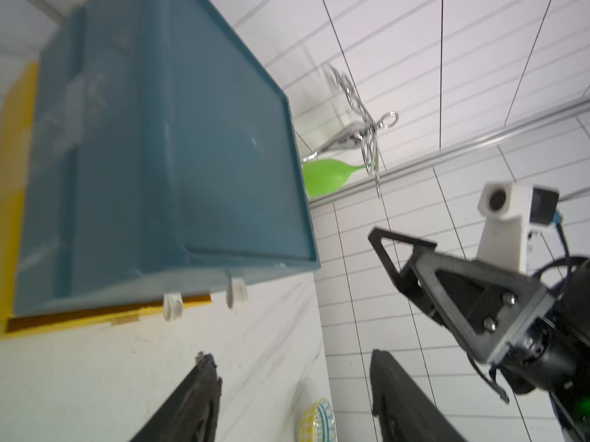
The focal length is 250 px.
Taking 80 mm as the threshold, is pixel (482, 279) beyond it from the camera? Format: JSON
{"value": true}

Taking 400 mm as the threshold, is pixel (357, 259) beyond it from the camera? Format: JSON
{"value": true}

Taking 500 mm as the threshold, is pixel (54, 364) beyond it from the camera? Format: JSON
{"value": false}

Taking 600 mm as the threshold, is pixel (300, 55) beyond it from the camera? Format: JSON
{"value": false}

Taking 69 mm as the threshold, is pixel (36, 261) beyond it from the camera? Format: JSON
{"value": true}

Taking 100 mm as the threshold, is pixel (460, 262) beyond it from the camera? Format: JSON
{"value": true}

